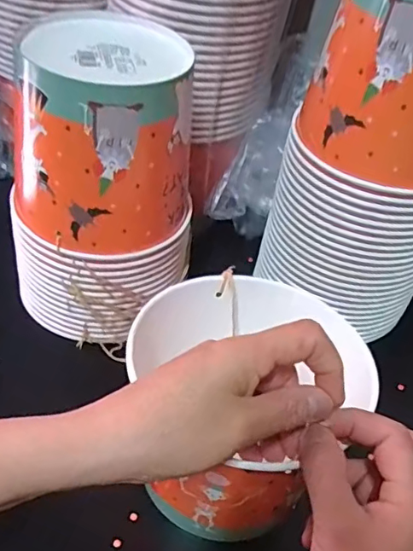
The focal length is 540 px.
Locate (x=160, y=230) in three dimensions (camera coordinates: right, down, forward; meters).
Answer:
(-0.039, -0.037, 0.460)

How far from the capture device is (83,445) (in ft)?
0.735

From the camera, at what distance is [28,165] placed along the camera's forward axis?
42.9 centimetres

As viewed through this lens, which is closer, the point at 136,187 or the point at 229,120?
the point at 136,187

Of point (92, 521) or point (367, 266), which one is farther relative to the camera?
point (367, 266)

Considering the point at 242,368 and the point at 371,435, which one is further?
the point at 371,435

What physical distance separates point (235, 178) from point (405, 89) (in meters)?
0.228

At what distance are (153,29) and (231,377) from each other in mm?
322

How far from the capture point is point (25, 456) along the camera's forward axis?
0.223m

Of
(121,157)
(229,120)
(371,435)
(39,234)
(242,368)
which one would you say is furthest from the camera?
(229,120)

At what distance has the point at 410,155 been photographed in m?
0.425

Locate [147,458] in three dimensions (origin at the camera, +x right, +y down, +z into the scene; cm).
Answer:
(-2.6, 8.1, 22.9)

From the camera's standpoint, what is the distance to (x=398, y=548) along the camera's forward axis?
237mm

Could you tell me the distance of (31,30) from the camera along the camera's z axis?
43.3cm

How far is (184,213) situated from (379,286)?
0.201 m

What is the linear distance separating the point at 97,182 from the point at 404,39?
0.755 feet

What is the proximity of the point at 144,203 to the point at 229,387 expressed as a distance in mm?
226

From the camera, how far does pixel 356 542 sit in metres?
0.239

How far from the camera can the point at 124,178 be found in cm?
40.9

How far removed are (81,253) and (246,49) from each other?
25.2 cm

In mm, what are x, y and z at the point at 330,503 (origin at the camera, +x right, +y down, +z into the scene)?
(60, 110, 250)

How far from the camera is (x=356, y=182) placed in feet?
1.486

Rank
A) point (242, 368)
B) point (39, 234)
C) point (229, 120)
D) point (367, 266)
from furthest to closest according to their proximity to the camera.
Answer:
point (229, 120) > point (367, 266) > point (39, 234) > point (242, 368)
